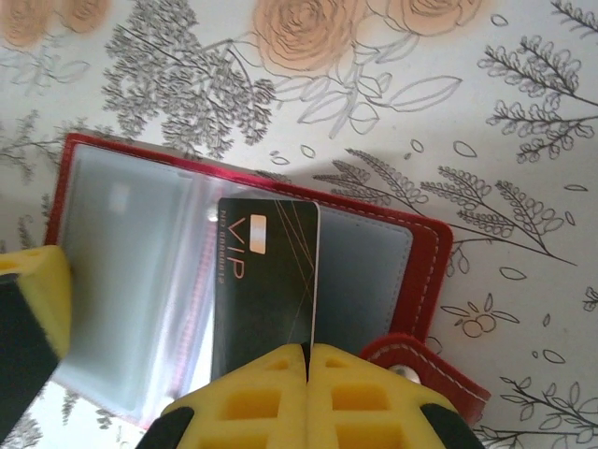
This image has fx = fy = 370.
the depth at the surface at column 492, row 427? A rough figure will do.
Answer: Around 10 cm
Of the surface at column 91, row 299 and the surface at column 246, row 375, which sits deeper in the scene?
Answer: The surface at column 91, row 299
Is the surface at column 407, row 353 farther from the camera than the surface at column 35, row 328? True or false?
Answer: False
